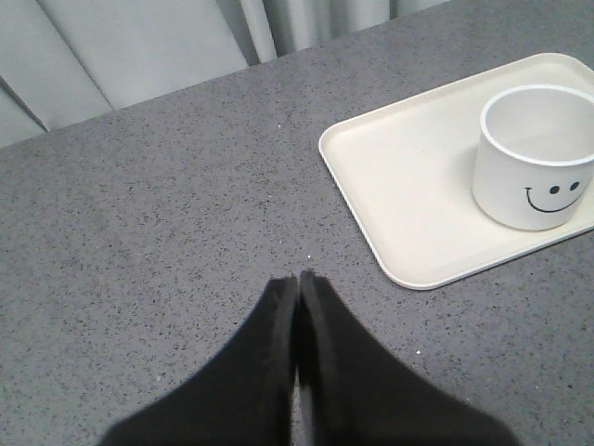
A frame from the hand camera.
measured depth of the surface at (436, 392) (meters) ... 0.07
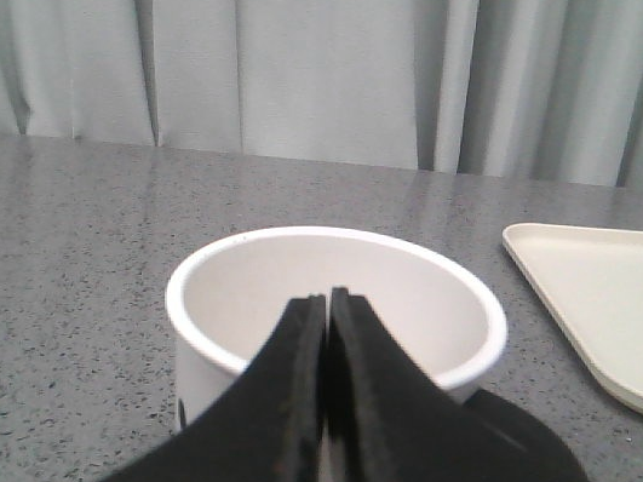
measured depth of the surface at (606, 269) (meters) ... 0.42
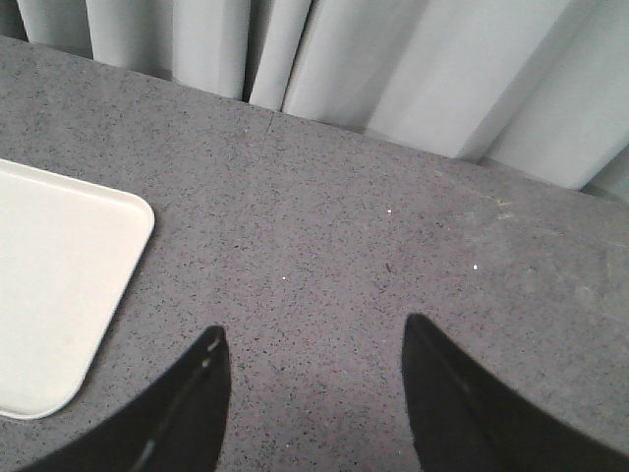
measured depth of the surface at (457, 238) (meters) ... 0.56
